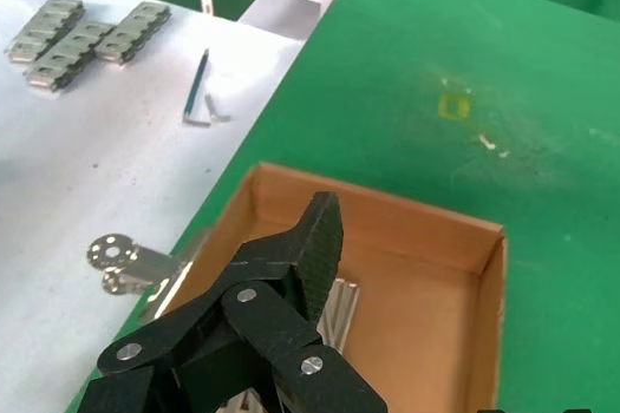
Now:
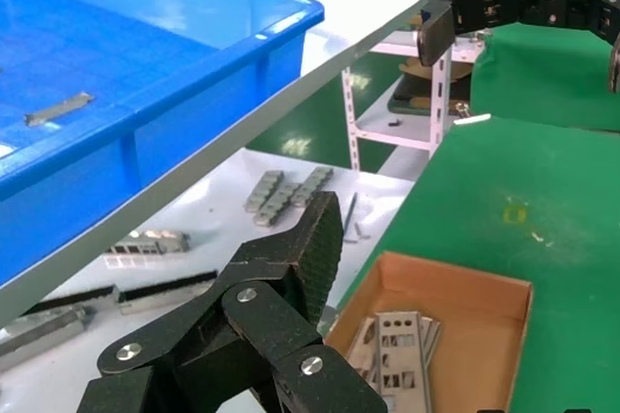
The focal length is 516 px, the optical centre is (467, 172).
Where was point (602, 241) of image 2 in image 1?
[573, 154]
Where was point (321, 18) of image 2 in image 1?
out of view
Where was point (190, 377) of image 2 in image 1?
on the gripper
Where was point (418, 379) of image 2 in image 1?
hidden
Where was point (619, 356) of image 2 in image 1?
[611, 329]
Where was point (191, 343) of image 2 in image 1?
on the gripper
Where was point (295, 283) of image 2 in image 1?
on the gripper
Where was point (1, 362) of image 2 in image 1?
out of view
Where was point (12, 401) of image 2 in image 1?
out of view
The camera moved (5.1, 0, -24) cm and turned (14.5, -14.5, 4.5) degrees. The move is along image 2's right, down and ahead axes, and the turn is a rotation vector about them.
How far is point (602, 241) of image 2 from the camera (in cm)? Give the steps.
Same point in image 1: (573, 154)
Lens distortion: small
Corrected for the turn = (573, 154) rotated by (-14.5, 14.5, -4.5) degrees = (728, 277)
Shift in x = 728 - 602 = 126 px
Pixels from centre = 728 - 467 = 261 px
Depth = (focal length × move right - pixels from centre × move ahead) / shift = (516 × 5.1 - 261 × (-24)) / 126 = (2631.6 - (-6264)) / 126 = 8895.6 / 126 = 70.6 cm
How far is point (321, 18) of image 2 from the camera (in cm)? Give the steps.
Same point in image 1: out of view, so can't triangulate
Depth ≈ 44.1 cm
